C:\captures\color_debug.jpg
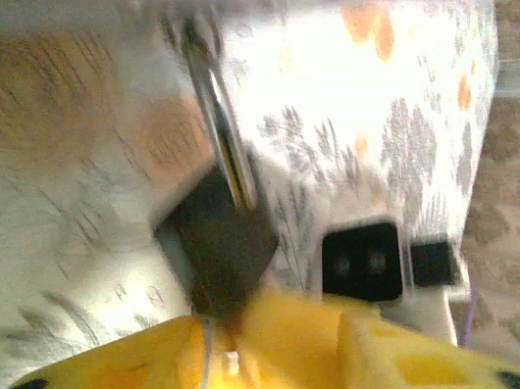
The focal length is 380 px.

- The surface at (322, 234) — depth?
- 0.205m
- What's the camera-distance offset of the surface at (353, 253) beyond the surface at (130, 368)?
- 0.120m
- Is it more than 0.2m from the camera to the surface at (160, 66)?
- no
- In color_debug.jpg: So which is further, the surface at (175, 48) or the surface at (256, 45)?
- the surface at (256, 45)
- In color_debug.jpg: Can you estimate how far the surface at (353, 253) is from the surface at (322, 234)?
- 0.021m
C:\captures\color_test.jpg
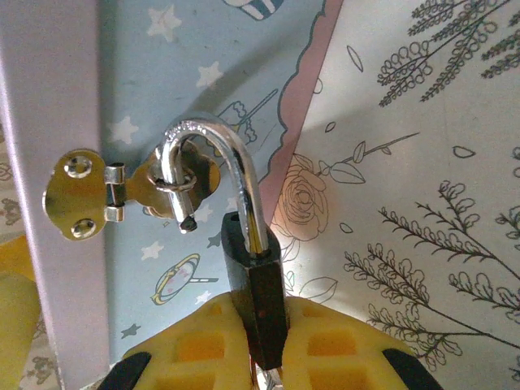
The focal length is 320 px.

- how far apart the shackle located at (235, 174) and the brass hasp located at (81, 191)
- 0.037m
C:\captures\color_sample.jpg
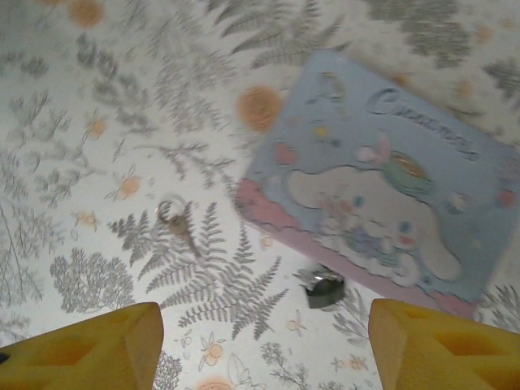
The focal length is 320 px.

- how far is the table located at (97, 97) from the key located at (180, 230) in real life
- 0.136m
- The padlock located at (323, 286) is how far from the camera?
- 0.261m
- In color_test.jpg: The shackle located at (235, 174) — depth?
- 0.070m
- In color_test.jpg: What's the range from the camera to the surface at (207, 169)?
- 0.087m
